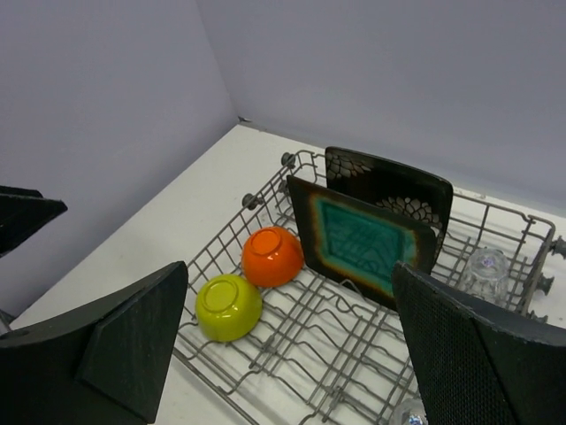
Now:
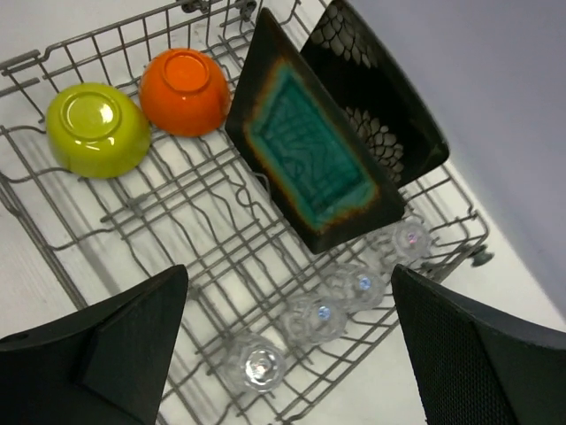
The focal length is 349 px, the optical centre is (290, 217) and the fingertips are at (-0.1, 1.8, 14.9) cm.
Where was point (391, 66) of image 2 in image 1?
[381, 161]
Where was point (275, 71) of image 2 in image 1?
[312, 205]
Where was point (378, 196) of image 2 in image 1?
[416, 236]
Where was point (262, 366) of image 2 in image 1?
out of view
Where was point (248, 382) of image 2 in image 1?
out of view
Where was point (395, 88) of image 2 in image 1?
[393, 171]
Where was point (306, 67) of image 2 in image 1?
[331, 192]
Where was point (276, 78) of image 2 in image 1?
[316, 208]
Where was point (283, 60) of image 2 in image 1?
[313, 196]
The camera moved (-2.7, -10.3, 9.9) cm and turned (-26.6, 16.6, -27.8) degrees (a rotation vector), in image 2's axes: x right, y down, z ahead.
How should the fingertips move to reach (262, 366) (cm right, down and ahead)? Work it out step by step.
Match in image 1: out of view, so can't triangulate
Estimated depth ≈ 34.3 cm
Right of the camera = (x − centre x) × depth ÷ focal length = (262 − 290) × 34.3 ÷ 349 = -2.8 cm
Down from the camera = (y − centre y) × depth ÷ focal length = (366 − 217) × 34.3 ÷ 349 = 14.6 cm
From the fingertips = (right, down, depth) − fingertips = (-2.8, 14.6, 34.3) − (-0.1, 1.8, 14.9) = (-2.7, 12.8, 19.4) cm
Between the fingers? no
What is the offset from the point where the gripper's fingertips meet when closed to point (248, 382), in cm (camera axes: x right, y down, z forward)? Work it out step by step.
Match in image 1: out of view, so can't triangulate
Estimated depth ≈ 34.3 cm
Right of the camera = (x − centre x) × depth ÷ focal length = (248 − 290) × 34.3 ÷ 349 = -4.1 cm
Down from the camera = (y − centre y) × depth ÷ focal length = (382 − 217) × 34.3 ÷ 349 = 16.2 cm
From the fingertips = (right, down, depth) − fingertips = (-4.1, 16.2, 34.3) − (-0.1, 1.8, 14.9) = (-4.0, 14.4, 19.4) cm
Between the fingers? no
